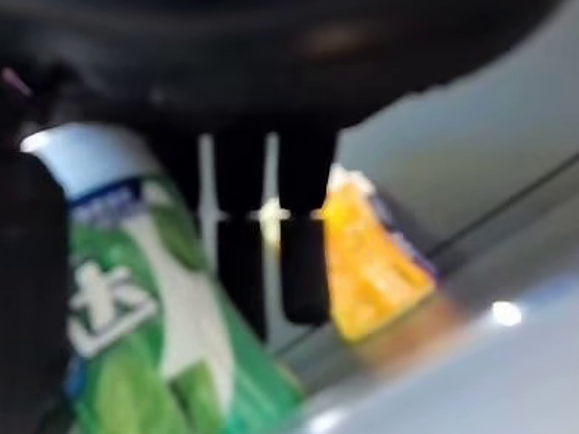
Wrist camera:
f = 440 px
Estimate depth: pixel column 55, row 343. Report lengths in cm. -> 5.7
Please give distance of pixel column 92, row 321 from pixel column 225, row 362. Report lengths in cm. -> 2.2
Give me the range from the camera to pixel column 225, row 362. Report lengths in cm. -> 7.0
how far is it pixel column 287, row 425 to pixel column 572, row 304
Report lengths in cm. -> 3.9
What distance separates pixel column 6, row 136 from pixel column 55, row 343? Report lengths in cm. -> 3.0
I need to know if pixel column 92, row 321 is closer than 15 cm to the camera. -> yep
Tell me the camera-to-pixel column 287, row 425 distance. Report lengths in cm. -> 6.4
